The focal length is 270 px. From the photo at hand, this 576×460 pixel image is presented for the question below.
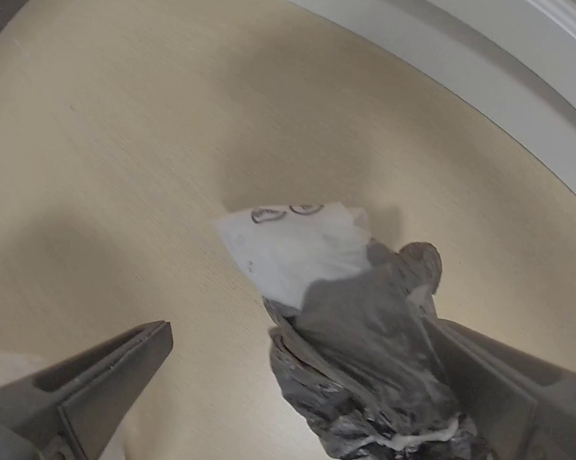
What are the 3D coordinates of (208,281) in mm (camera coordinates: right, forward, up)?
(-67, 226, -44)

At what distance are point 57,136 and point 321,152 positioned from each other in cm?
30.6

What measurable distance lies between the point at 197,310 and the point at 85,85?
298mm

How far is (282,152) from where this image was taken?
23.4 centimetres

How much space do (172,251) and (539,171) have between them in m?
0.371

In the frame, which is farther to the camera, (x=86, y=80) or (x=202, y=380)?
(x=86, y=80)

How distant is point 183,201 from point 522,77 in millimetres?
306

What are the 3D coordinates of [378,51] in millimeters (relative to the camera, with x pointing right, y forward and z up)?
(96, 239, 184)

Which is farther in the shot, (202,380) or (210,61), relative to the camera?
(210,61)

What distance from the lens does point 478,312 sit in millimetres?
210

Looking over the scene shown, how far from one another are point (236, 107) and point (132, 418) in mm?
317

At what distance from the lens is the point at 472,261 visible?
21.5 centimetres

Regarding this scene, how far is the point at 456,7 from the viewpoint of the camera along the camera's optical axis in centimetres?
13.5

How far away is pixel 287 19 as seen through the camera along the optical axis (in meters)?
0.250

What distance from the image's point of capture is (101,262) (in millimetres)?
233

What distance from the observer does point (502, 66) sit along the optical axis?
0.158m

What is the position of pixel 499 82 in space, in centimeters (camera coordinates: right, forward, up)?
(18.4, 17.5, 12.1)

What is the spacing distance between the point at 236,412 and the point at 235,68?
32.3 centimetres

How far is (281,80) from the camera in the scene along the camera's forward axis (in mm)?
242

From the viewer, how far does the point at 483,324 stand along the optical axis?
209mm

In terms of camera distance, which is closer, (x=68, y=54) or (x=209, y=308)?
(x=209, y=308)
